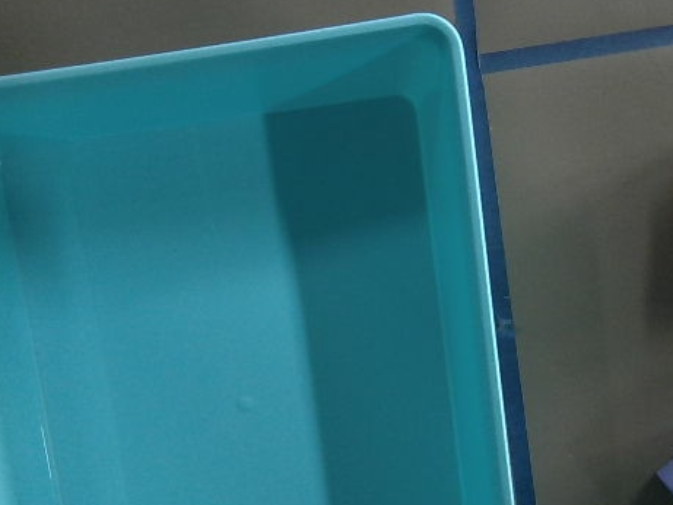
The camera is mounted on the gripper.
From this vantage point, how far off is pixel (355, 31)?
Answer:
Roughly 0.25 meters.
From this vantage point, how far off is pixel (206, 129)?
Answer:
Roughly 0.36 meters.
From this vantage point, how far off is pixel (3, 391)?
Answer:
Roughly 0.35 meters.
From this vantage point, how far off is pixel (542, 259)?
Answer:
Roughly 0.35 meters.
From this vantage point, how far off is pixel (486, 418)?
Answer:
Roughly 0.27 meters.
